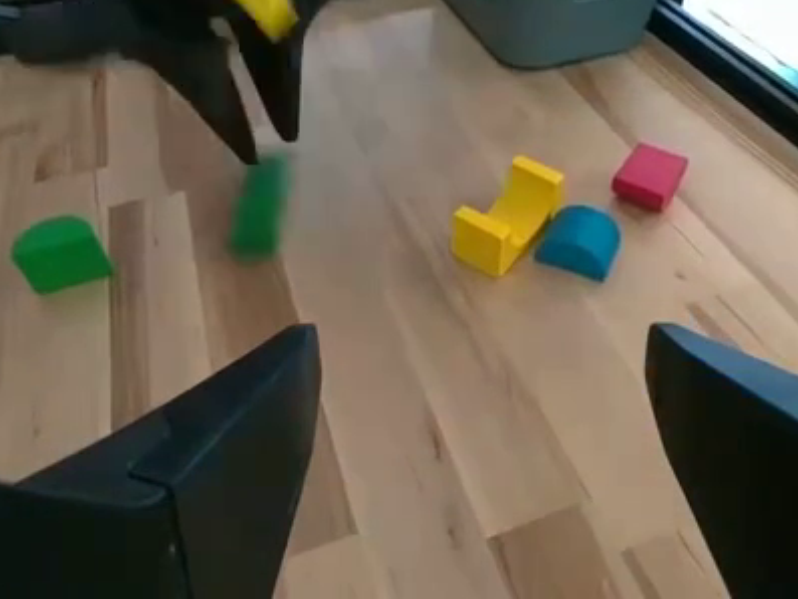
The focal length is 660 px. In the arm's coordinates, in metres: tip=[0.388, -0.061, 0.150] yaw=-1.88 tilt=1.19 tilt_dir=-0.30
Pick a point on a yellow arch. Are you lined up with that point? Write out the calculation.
Yellow arch: pixel (507, 220)
Where the gripper would land if lowered straight down: below the picture
Offset right in the picture ≈ 0.026 m
Offset up in the picture ≈ 0.194 m
Picture right, in the arm's axes = (cos(yaw), sin(yaw)) = (cos(-1.88), sin(-1.88)) = (-0.304, -0.953)
Picture up, in the arm's axes = (-sin(yaw), cos(yaw)) = (0.953, -0.304)
Move = offset right * picture right + offset up * picture up = 0.026 * (-0.304, -0.953) + 0.194 * (0.953, -0.304) = (0.177, -0.084) m
Target = tip + move = (0.388, -0.061) + (0.177, -0.084) = (0.565, -0.145) m
Length of the move = sqrt(0.177^2 + (-0.084)^2) = 0.196 m
Lined up (within 0.02 m)? 0.196 >= 0.02, so no
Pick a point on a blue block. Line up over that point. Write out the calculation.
Blue block: pixel (581, 242)
Where the gripper would land if lowered straight down: below the picture
Offset right in the picture ≈ 0.061 m
Offset up in the picture ≈ 0.168 m
Picture right, in the arm's axes = (cos(yaw), sin(yaw)) = (cos(-1.88), sin(-1.88)) = (-0.304, -0.953)
Picture up, in the arm's axes = (-sin(yaw), cos(yaw)) = (0.953, -0.304)
Move = offset right * picture right + offset up * picture up = 0.061 * (-0.304, -0.953) + 0.168 * (0.953, -0.304) = (0.142, -0.109) m
Target = tip + move = (0.388, -0.061) + (0.142, -0.109) = (0.530, -0.170) m
Length of the move = sqrt(0.142^2 + (-0.109)^2) = 0.179 m
Lined up already (within 0.02 m)? 0.179 >= 0.02, so no
